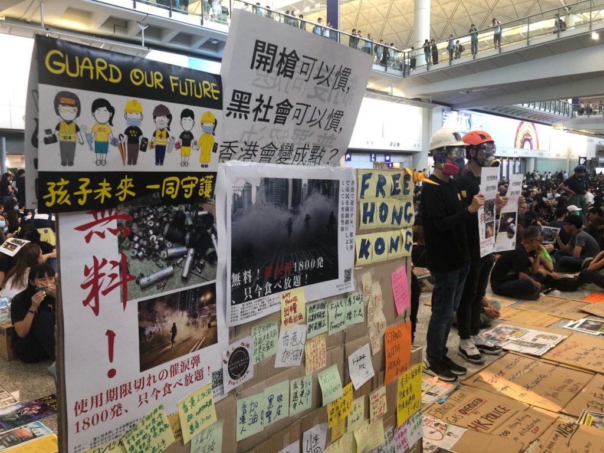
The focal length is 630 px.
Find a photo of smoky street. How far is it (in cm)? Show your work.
Pixel: (176, 325)
Edges: (139, 352), (216, 296)
Span in the image = √((216 - 139)² + (352 - 296)²) = 95 px
True span ≈ 14.6 cm
Distance from the camera = focal length · true span / span in the image = 630 · 14.6 / 95 = 96.8 cm
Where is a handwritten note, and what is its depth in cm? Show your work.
Pixel: (397, 350)
Edges: (391, 381), (402, 322)
Span in the image = √((402 - 391)² + (381 - 322)²) = 60 px
True span ≈ 13.1 cm
Distance from the camera = focal length · true span / span in the image = 630 · 13.1 / 60 = 137.6 cm
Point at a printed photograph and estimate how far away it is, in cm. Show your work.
Pixel: (282, 234)
Edges: (235, 303), (317, 180)
Span in the image = √((317 - 235)² + (303 - 180)²) = 148 px
True span ≈ 25.6 cm
Distance from the camera = focal length · true span / span in the image = 630 · 25.6 / 148 = 109.0 cm
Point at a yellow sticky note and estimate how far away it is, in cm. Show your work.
Pixel: (409, 394)
Edges: (399, 426), (417, 363)
Span in the image = √((417 - 399)² + (426 - 363)²) = 66 px
True span ≈ 14.8 cm
Distance from the camera = focal length · true span / span in the image = 630 · 14.8 / 66 = 141.3 cm
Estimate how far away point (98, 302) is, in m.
0.891
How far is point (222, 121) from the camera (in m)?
0.994
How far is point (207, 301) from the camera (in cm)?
100.4
